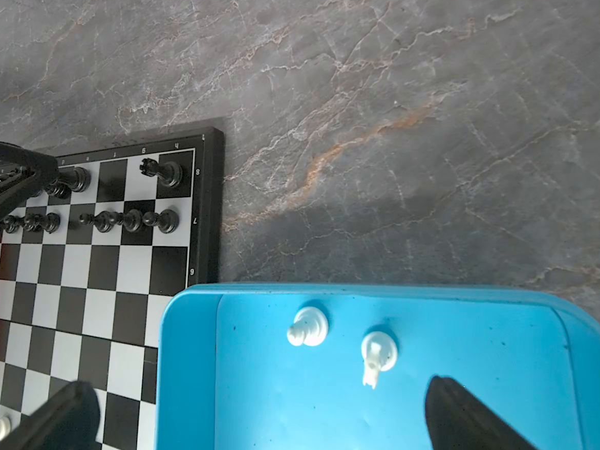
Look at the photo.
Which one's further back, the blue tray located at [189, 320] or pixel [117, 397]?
Pixel [117, 397].
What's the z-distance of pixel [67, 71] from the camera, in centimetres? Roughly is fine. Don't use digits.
Thirty-one centimetres.
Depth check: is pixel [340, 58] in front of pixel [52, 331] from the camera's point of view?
Yep.
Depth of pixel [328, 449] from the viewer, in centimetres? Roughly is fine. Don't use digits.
Twenty centimetres.
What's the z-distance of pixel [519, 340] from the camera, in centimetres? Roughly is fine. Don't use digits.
Eighteen centimetres.
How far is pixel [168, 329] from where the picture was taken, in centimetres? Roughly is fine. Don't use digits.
Eighteen centimetres.
